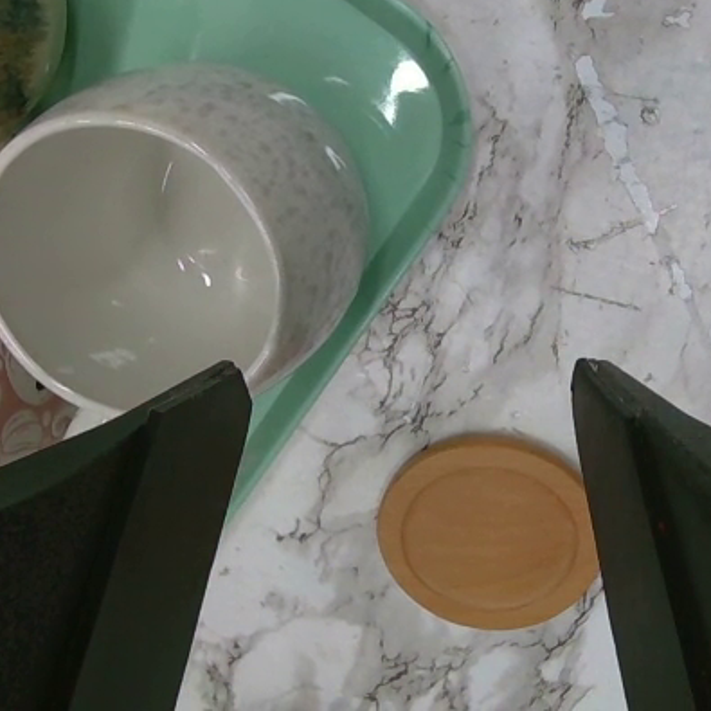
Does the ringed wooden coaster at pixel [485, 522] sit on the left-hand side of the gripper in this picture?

nope

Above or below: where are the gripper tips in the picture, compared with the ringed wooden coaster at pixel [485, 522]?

above

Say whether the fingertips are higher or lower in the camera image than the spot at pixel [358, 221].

lower

